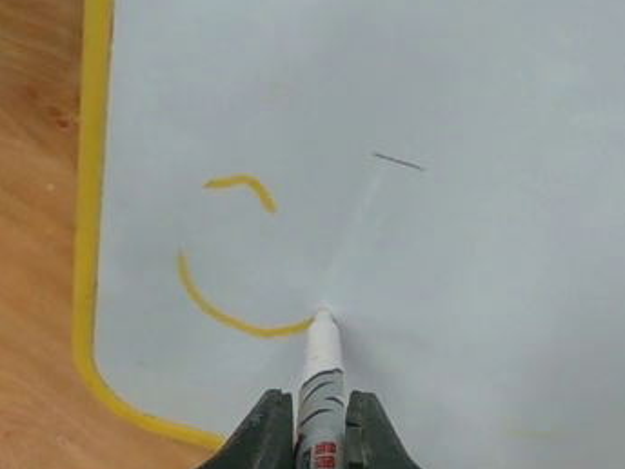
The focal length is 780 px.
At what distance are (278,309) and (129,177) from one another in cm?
4.9

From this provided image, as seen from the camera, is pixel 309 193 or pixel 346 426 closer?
pixel 346 426

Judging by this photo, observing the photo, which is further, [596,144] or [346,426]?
[596,144]

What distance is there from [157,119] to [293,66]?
0.113 ft

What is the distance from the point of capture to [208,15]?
0.542 ft

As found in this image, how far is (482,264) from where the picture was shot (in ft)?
0.59

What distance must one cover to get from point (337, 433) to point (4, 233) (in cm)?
18.4

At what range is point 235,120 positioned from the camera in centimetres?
17.6

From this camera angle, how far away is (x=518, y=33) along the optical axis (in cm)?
15.4

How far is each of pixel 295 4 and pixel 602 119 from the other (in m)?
0.07

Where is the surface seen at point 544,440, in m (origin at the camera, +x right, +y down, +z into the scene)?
(0.063, 0.056, 0.205)

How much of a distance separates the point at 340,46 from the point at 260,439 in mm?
84

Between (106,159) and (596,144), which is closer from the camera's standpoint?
(596,144)

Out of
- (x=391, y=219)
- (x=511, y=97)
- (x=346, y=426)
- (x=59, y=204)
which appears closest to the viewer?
(x=346, y=426)

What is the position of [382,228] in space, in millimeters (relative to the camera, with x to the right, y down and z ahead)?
(17, -1, 182)

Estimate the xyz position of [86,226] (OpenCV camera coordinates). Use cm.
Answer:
(-5.6, -0.2, 19.9)

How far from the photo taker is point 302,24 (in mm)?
162

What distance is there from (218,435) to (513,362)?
3.54 inches

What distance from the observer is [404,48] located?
16.0 cm

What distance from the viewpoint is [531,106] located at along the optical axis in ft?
0.53

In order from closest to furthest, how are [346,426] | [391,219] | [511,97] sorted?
[346,426] → [511,97] → [391,219]

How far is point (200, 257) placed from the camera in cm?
19.7

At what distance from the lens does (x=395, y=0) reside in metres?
0.16
